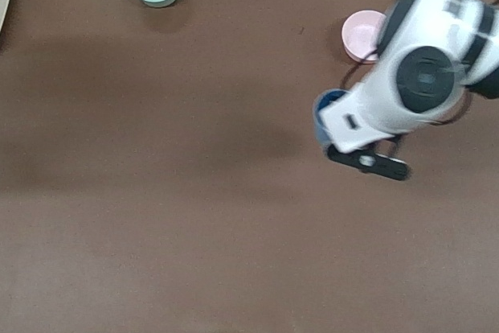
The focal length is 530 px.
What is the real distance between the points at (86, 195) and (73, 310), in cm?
21.6
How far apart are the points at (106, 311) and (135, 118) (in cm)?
38.6
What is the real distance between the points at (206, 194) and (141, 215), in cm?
13.7
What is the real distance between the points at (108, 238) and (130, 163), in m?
0.15
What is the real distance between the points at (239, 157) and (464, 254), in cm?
47.5
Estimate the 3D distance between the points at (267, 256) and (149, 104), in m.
0.40
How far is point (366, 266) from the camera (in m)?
1.02
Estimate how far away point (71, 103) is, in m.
1.15
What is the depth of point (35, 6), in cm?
124.1
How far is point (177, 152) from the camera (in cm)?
110.7
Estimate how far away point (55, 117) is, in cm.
114.2
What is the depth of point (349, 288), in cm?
100.2
